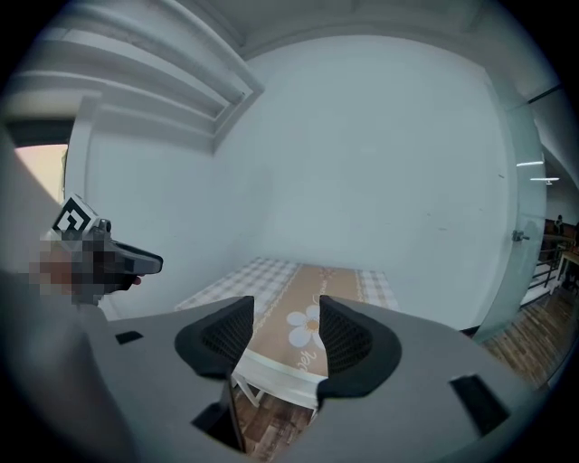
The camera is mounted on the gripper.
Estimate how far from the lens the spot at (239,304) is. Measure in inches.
3 in
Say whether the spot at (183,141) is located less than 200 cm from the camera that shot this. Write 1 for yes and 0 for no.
1
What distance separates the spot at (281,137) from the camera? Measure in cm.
79 cm
